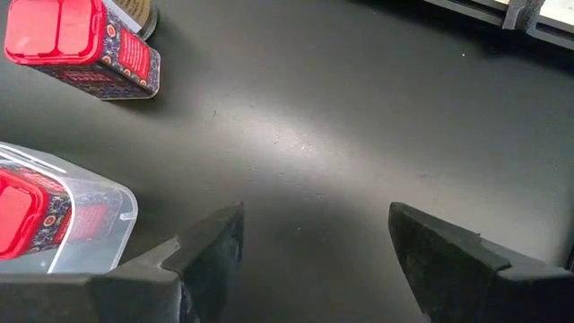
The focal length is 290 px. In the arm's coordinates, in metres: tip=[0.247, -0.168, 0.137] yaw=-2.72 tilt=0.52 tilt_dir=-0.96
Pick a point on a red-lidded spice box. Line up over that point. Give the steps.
Red-lidded spice box: pixel (70, 39)
Where the gripper would land: (318, 209)
Offset right in the picture ≈ -0.161 m
Offset up in the picture ≈ 0.112 m
Picture right, in the arm's axes = (cos(yaw), sin(yaw)) = (cos(-2.72), sin(-2.72)) = (-0.912, -0.409)
Picture up, in the arm's axes = (-sin(yaw), cos(yaw)) = (0.409, -0.912)
Move = offset right · picture right + offset up · picture up = -0.161 · (-0.912, -0.409) + 0.112 · (0.409, -0.912) = (0.193, -0.036) m
New position = tip + move = (0.247, -0.168) + (0.193, -0.036) = (0.440, -0.204) m
Length of the move = √(0.193² + (-0.036)²) = 0.196 m
Lined up before moving (within 0.02 m)? 0.196 ≥ 0.02, so no
